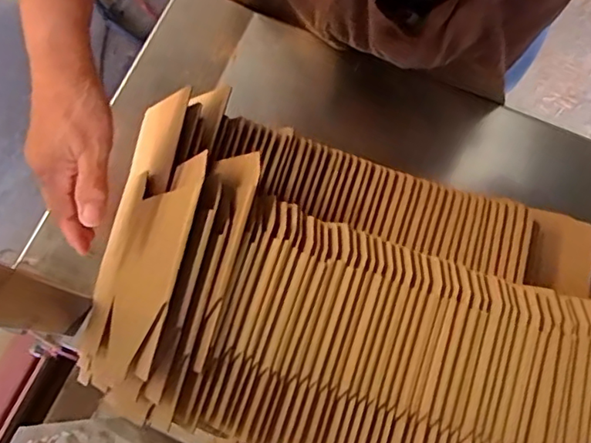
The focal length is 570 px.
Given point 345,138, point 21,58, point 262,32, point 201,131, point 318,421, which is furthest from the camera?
point 21,58

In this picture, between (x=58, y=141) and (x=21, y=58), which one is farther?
(x=21, y=58)

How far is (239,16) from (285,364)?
406mm

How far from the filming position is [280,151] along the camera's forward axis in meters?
0.505

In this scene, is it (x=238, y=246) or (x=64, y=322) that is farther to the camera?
(x=64, y=322)

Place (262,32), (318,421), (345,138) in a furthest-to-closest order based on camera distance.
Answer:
(345,138) > (262,32) > (318,421)

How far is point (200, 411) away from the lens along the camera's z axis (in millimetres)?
388

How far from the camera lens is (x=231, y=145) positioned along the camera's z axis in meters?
0.505

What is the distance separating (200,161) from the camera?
421mm

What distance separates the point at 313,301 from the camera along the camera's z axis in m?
0.413

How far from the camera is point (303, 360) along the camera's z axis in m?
0.403

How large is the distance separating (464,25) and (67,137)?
31.6 cm

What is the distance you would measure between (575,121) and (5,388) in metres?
1.354

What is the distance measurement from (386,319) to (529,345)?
11.3cm

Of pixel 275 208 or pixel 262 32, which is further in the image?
pixel 262 32

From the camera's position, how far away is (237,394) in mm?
393

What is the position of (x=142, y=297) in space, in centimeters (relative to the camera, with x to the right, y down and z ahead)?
(-11.1, 5.5, 42.3)

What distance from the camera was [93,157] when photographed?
424 millimetres

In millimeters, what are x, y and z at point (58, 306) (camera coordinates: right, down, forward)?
(-215, 76, 532)

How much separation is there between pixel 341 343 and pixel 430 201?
16.2cm

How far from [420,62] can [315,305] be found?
231 millimetres

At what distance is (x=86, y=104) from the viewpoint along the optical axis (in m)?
0.417

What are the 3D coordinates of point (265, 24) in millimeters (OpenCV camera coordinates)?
(-33, -224, 632)
